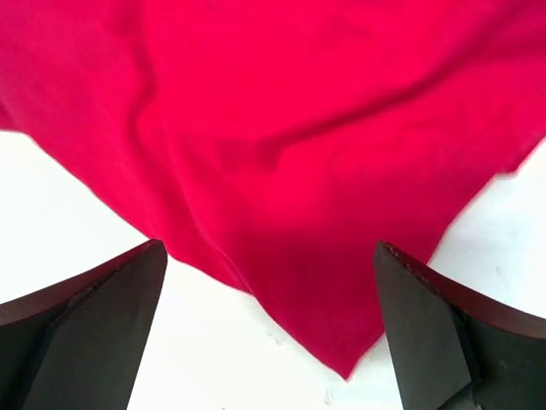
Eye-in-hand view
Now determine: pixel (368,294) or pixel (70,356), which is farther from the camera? pixel (368,294)
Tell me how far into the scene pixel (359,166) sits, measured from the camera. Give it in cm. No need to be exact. approx. 22 centimetres
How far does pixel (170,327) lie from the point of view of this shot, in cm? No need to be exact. approx. 28 centimetres
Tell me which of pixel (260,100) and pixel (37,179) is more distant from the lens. pixel (37,179)
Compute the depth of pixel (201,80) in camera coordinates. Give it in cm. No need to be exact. approx. 23 centimetres
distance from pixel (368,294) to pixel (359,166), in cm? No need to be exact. approx. 8 centimetres
